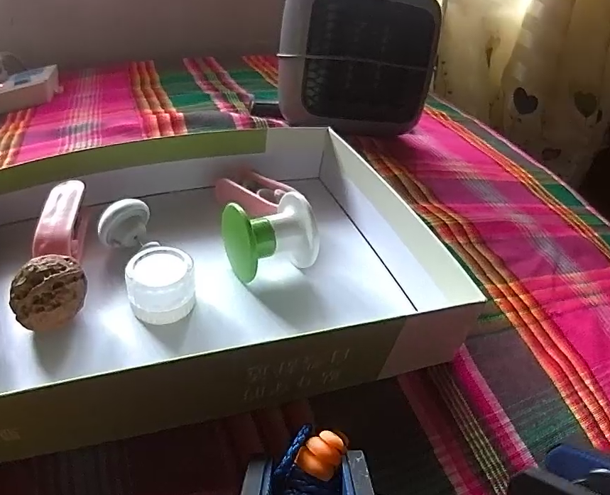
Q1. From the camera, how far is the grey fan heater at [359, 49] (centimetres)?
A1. Roughly 29.4 centimetres

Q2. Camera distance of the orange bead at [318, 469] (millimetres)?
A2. Roughly 100 millimetres

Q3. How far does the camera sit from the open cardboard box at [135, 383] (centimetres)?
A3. Roughly 10.3 centimetres

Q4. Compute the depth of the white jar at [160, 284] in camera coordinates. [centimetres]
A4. Roughly 15.2 centimetres

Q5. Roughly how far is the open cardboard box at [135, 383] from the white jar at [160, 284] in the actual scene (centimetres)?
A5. Roughly 5.4 centimetres

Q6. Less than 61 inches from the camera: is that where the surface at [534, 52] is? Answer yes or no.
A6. Yes

